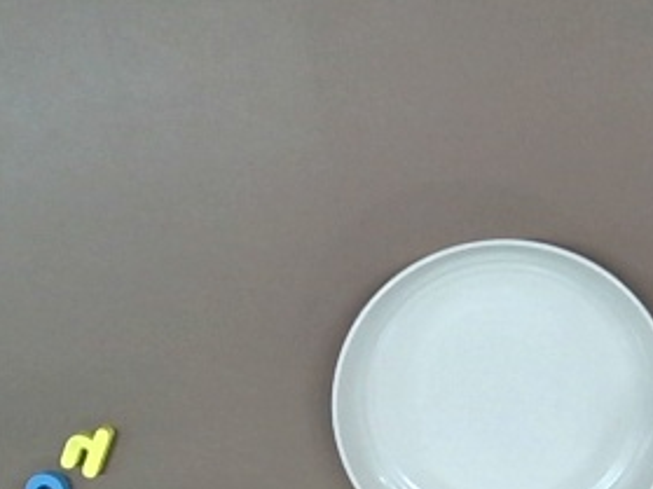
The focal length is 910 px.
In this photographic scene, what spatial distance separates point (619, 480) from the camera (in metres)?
0.509

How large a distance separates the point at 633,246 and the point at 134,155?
0.294 meters

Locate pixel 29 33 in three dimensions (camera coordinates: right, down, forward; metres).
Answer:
(-0.166, -0.120, 0.559)

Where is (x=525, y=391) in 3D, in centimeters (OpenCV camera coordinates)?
(11.7, 8.7, 52.2)

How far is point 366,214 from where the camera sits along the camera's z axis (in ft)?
1.742

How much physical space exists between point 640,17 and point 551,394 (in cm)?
22.1

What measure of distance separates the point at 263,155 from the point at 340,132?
47 millimetres

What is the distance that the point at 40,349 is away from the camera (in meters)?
0.584

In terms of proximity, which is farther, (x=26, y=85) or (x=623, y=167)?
(x=26, y=85)

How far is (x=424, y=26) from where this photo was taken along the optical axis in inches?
20.07

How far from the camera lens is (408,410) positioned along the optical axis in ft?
1.764

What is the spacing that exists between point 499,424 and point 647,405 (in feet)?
0.288

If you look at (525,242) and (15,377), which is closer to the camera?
(525,242)

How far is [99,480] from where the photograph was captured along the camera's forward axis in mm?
588

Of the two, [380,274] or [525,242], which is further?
[380,274]

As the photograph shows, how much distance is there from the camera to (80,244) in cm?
56.9

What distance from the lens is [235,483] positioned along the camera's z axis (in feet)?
1.871

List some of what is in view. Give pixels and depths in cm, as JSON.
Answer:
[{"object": "beige plate", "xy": [506, 405], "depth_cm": 52.5}]
